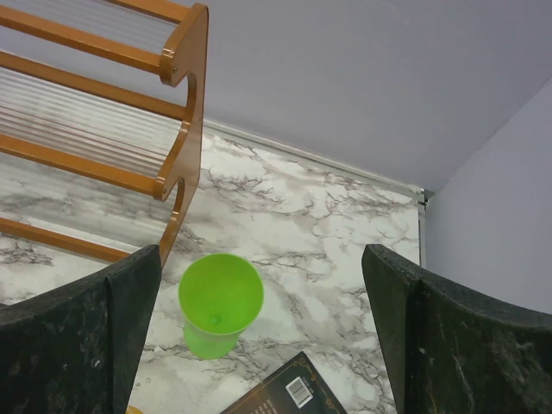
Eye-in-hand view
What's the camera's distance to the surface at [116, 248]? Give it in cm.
approximately 49.7 centimetres
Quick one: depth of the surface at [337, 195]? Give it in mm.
approximately 647 millimetres
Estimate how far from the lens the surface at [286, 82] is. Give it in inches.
approximately 23.0 inches
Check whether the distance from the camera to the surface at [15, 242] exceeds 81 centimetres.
no
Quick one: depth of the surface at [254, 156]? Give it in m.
approximately 0.653 metres
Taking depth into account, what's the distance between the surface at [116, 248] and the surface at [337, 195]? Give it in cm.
approximately 39.0 centimetres
